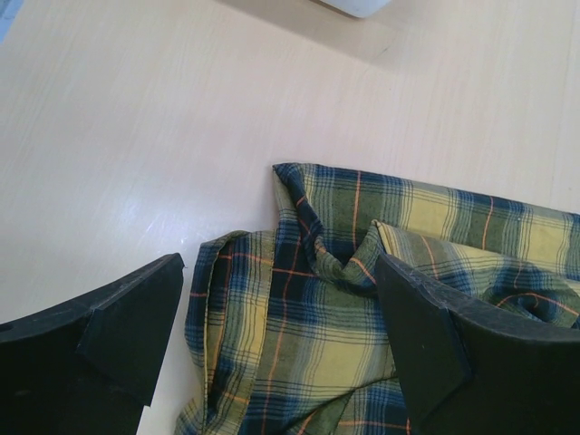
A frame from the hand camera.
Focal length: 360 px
The cloth at (308,309) is on the left or the right of the end effector?

right

From the camera, how far is the cloth at (308,309)? Measure in cm.

26.8

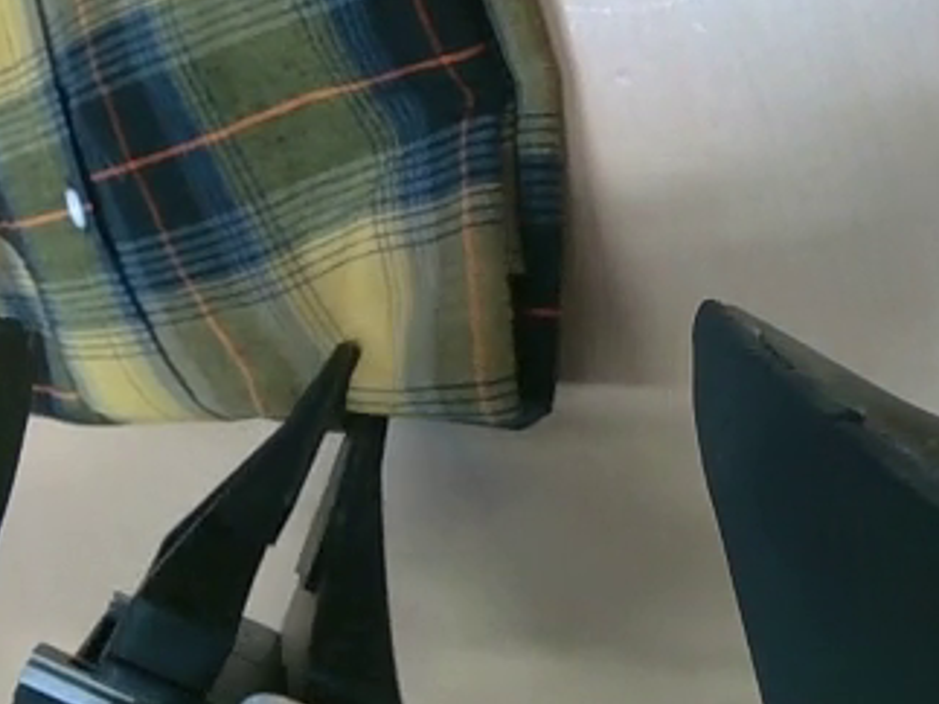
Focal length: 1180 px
The shirt at (190,7) is on the left or the right of the end effector?

left

From the camera, how far is the shirt at (190,7)? Measure in cm.

32.0

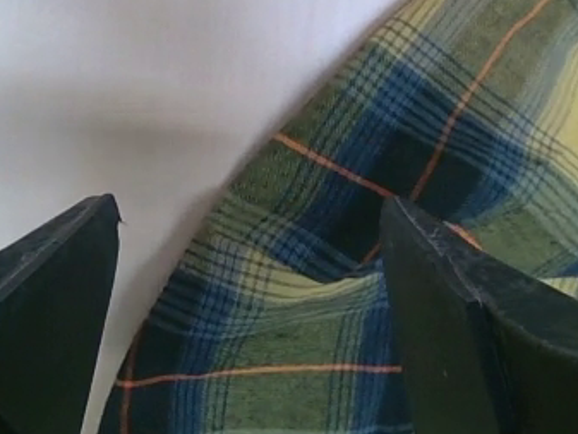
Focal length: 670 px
The plaid cloth at (544,110) is on the left or the right of the end effector?

right

From the camera, how far is the plaid cloth at (544,110)? Measure in cm.

20.4

